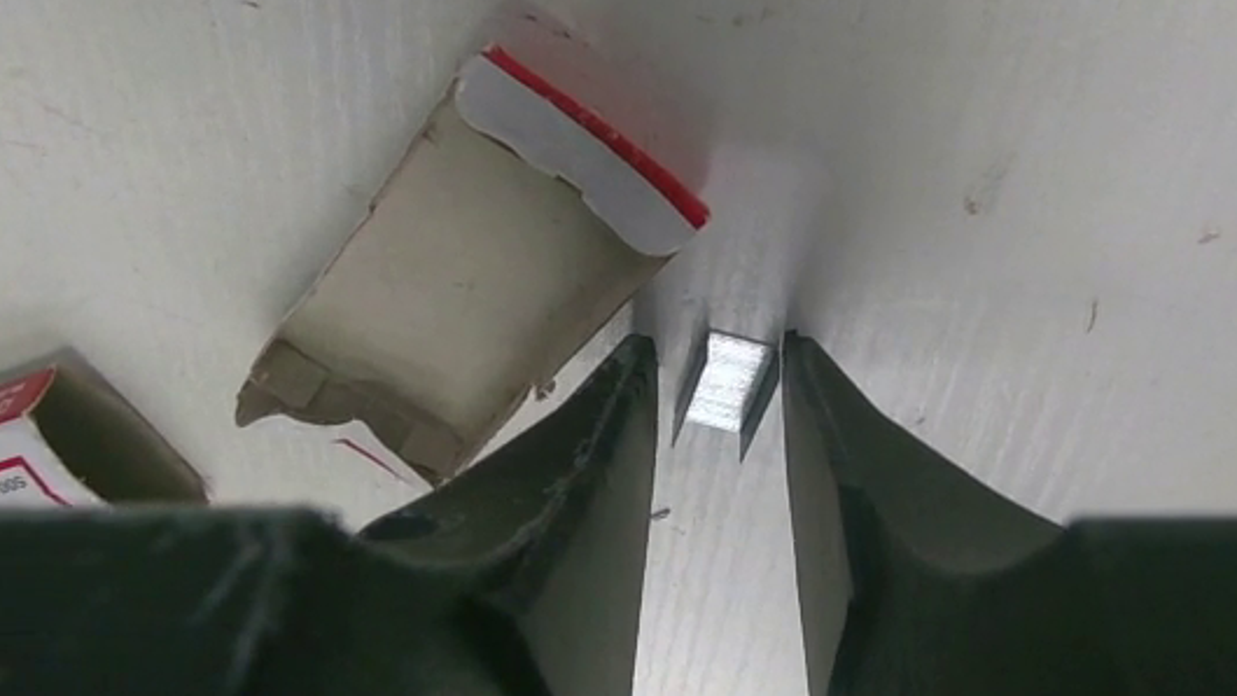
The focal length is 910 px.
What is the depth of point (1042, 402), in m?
0.15
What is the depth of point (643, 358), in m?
0.13
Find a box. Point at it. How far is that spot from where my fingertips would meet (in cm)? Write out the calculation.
Where the fingertips would meet: at (720, 357), depth ≈ 14.9 cm
Box: at (526, 218), depth ≈ 13.6 cm
Forward = object depth − fingertip depth = 13.6 − 14.9 = -1.3 cm
Right of the fingertips ≈ -2.9 cm
Down from the fingertips ≈ -2.2 cm
Straight-line distance = √(forward² + right² + down²) = √((-1.3)² + (-2.9)² + (-2.2)²) = 3.9 cm
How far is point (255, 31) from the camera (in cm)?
12.3
